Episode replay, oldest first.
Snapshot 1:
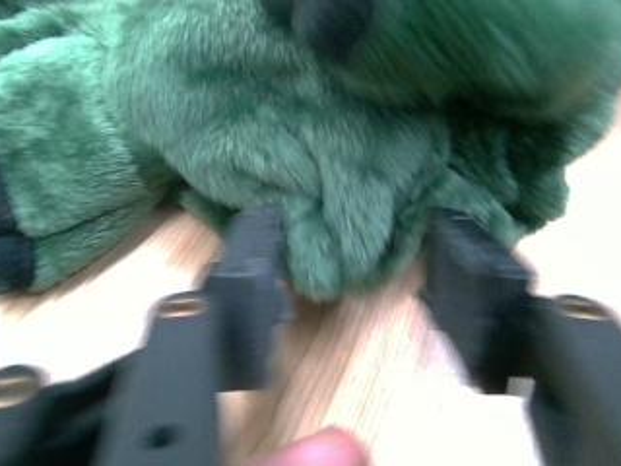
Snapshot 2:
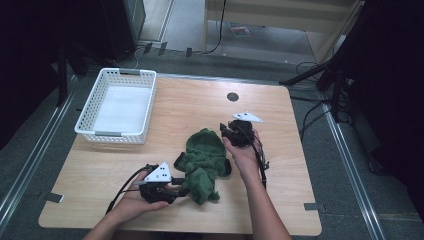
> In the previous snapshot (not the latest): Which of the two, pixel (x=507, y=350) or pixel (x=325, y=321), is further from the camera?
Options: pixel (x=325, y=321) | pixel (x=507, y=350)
pixel (x=325, y=321)
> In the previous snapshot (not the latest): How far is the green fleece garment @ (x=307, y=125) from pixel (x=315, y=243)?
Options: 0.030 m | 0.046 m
0.030 m
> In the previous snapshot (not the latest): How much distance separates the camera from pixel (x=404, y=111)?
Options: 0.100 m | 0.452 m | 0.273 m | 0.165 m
0.100 m
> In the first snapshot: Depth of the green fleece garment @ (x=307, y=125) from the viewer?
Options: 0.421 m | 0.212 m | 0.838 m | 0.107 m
0.107 m
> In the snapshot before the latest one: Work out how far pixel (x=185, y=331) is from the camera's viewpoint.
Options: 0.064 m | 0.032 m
0.064 m
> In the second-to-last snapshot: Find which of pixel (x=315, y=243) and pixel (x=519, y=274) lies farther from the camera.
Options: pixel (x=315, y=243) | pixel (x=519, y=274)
pixel (x=315, y=243)
